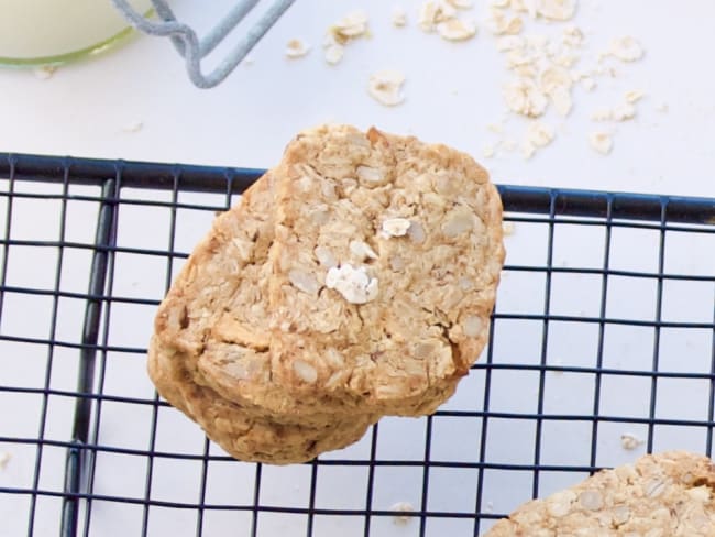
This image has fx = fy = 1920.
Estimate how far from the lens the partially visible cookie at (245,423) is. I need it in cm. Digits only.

41.9

